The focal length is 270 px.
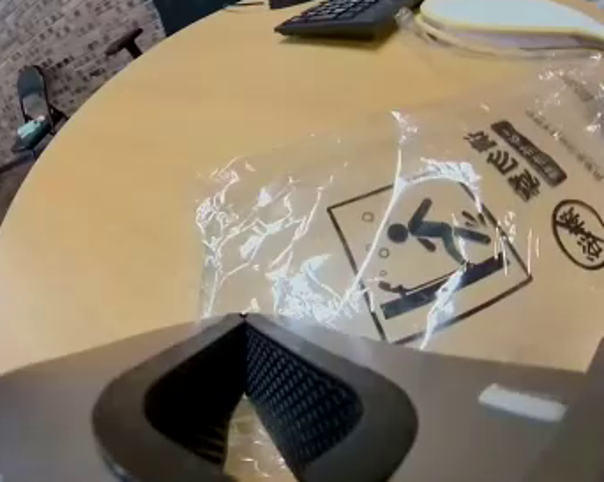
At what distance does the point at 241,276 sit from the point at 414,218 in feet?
0.31

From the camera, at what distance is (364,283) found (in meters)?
0.13

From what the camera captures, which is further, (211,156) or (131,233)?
(211,156)

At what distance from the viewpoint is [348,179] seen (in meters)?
0.15

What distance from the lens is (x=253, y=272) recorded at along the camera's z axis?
13.3 centimetres

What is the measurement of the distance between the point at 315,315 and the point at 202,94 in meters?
0.25

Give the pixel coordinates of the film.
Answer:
[454,216]

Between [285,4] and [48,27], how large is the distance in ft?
6.34

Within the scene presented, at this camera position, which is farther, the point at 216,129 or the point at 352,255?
the point at 216,129

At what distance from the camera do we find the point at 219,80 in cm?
25.0

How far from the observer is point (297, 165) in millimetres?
163

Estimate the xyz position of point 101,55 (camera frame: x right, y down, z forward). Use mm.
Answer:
(-1309, -1224, 1177)

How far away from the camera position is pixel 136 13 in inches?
40.11

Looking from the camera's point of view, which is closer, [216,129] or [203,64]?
[216,129]

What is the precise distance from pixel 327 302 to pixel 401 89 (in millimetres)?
175

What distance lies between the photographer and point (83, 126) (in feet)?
0.91

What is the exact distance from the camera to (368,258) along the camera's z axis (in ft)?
0.44

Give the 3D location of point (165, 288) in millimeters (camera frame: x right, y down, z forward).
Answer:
(-75, 29, 138)
